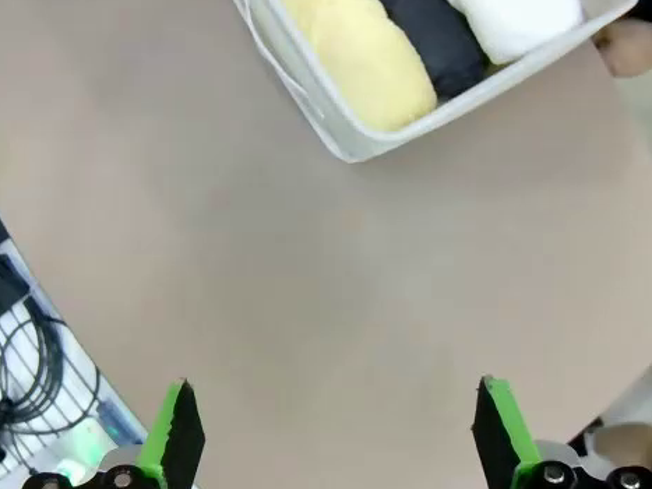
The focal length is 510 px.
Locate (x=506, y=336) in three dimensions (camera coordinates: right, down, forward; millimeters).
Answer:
(179, 92, 477)

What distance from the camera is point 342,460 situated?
47.1 centimetres

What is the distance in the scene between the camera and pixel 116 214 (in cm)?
42.6

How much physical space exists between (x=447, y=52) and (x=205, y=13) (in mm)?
218

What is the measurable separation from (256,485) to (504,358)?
0.921 ft

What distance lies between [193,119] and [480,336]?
1.108ft

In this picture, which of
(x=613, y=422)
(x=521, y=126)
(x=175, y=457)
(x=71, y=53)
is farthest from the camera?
(x=613, y=422)

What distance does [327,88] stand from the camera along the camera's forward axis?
303 millimetres

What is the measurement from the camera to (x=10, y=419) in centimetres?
55.3

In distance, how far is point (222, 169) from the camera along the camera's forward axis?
43.3cm

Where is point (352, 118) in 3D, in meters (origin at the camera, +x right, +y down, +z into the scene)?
(0.016, -0.078, 0.304)

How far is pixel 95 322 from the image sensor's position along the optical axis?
0.432 metres

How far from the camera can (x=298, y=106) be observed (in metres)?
0.434

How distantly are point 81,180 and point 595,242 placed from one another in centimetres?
51.1

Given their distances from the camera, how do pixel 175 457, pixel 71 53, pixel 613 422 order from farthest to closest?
pixel 613 422
pixel 71 53
pixel 175 457

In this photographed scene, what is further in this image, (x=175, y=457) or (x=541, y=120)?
(x=541, y=120)

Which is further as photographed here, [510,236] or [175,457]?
[510,236]

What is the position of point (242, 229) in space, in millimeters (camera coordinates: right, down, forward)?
(-74, -13, 439)

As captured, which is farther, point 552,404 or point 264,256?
point 552,404

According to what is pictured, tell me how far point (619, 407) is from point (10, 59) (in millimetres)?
1964

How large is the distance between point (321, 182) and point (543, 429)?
35.8 cm

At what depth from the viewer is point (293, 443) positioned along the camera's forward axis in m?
0.463

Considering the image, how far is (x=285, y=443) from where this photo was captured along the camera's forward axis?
0.462 metres
